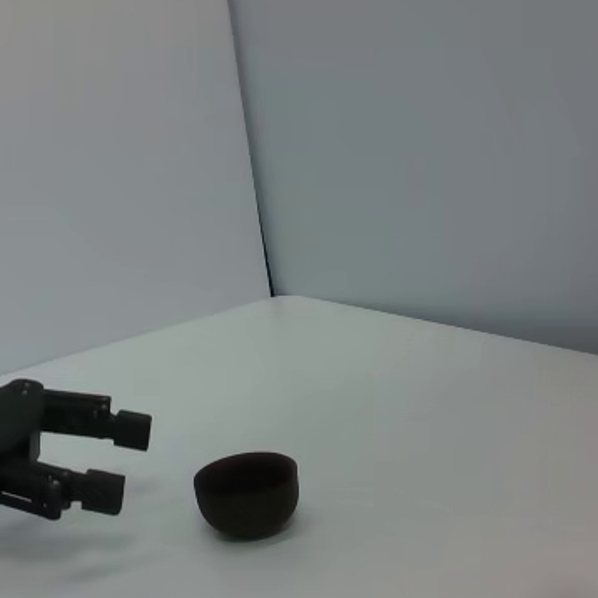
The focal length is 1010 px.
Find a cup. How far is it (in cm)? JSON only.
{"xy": [248, 495], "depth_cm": 46.7}
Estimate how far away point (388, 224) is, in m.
0.818
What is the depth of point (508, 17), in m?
0.659
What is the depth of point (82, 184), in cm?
87.2
